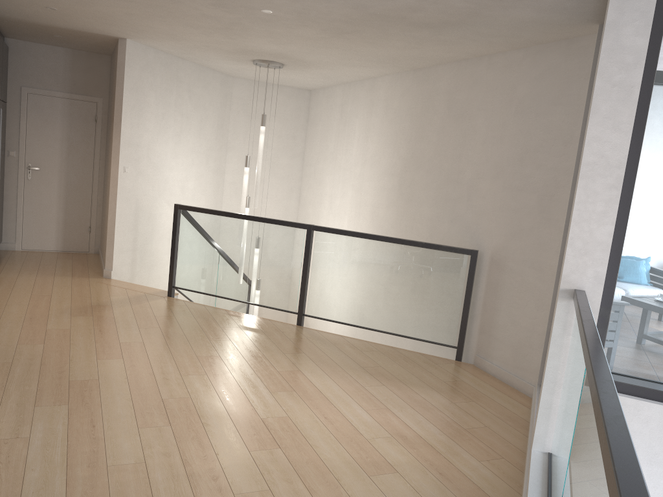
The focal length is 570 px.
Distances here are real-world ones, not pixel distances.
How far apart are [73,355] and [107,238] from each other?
2.69 meters

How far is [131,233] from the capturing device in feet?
22.5

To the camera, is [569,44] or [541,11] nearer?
[541,11]

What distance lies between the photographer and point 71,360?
4107 mm

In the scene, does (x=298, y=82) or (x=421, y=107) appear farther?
(x=298, y=82)

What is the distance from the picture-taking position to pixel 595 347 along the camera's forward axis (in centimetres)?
183

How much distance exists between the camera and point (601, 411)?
4.23 feet

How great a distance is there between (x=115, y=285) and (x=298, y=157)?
3.73 m

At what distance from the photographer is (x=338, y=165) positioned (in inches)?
309

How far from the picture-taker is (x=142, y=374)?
3996 mm

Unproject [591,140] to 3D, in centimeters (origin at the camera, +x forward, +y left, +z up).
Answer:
(284, -128, 53)

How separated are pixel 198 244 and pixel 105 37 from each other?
2.60m

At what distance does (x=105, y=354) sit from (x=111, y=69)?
453 centimetres

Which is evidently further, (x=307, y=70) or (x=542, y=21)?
(x=307, y=70)

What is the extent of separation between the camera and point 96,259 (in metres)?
7.67

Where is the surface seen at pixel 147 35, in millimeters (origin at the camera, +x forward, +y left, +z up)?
(6002, 1926, 2223)

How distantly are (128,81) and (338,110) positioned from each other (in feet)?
9.19

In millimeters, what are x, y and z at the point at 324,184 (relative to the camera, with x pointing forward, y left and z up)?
(8238, 98, 915)

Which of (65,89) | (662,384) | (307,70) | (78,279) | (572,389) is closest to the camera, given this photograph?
(572,389)

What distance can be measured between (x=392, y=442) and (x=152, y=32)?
15.2 feet

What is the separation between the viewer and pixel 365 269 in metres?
5.36

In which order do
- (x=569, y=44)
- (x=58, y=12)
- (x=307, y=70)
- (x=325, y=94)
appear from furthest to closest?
(x=325, y=94)
(x=307, y=70)
(x=58, y=12)
(x=569, y=44)

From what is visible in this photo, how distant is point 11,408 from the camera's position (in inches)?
130
